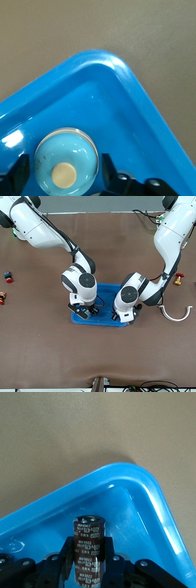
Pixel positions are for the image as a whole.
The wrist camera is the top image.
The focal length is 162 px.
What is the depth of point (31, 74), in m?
0.177
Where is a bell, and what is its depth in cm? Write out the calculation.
Location: (65, 163)
Edge pixels: (34, 163), (98, 163)
Size in the image = 98 - 34 = 64 px
True size ~ 5.7 cm
Depth = focal length * true size / size in the image = 162 * 5.7 / 64 = 14.4 cm
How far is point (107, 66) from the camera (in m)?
0.143
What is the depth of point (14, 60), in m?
0.178
